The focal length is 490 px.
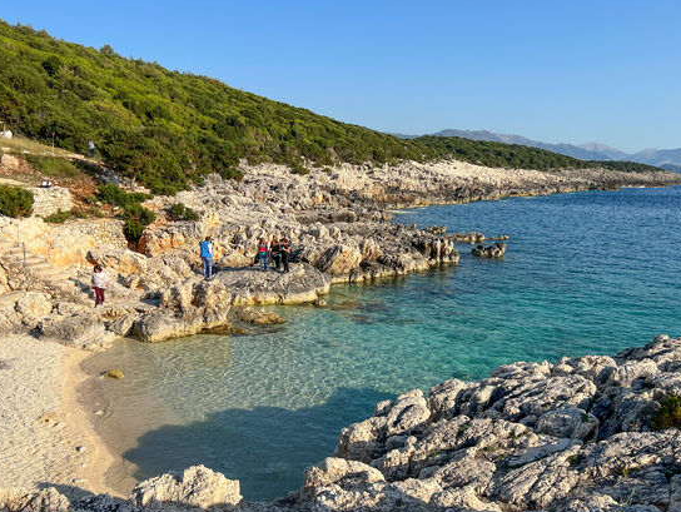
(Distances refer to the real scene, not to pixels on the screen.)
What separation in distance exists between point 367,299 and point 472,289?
23.1ft

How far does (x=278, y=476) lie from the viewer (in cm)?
1151

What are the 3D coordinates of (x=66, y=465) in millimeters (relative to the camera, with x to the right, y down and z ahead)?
(-6397, 4895, 11301)

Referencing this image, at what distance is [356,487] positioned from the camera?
7.83m

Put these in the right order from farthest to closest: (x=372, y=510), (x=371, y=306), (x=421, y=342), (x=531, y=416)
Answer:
1. (x=371, y=306)
2. (x=421, y=342)
3. (x=531, y=416)
4. (x=372, y=510)

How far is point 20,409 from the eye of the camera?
1347cm

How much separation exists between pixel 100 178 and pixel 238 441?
97.4 ft

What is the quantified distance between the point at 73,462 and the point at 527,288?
25692 millimetres

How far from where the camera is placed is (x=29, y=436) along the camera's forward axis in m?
12.3

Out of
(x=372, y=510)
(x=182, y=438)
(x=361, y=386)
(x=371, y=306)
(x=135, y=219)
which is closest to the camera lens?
(x=372, y=510)

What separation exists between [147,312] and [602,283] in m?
26.7

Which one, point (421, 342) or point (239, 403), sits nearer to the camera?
point (239, 403)

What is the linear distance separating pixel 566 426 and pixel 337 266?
2182 cm

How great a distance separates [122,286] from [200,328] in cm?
595

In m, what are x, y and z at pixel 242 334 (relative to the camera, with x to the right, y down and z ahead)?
(-4.17, 3.36, 20.72)

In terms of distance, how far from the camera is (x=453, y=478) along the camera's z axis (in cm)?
812

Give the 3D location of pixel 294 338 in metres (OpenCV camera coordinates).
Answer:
(-1.92, 3.49, 20.59)

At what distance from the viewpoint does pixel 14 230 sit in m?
22.7

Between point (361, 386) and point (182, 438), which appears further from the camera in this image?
point (361, 386)

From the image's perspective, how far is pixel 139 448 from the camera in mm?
12362

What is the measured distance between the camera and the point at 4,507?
7.44m

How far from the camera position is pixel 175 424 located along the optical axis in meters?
13.6
